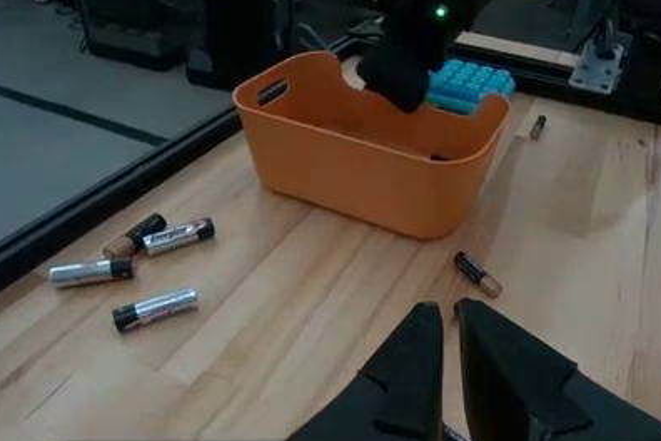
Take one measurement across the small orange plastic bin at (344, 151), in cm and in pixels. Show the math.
Real size: about 18.9 cm
Edge pixels: (240, 111), (484, 173)
Size in pixels = sqrt((484 - 240)^2 + (173 - 111)^2) = 252 px
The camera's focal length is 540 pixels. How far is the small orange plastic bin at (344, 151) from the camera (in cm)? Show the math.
Depth = focal length * real size / size in pixels = 540 * 18.9 / 252 = 40.5 cm
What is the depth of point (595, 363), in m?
0.335
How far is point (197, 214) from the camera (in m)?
0.426
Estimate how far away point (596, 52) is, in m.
0.692
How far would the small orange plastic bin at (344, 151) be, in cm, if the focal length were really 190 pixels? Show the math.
Depth = focal length * real size / size in pixels = 190 * 18.9 / 252 = 14.2 cm
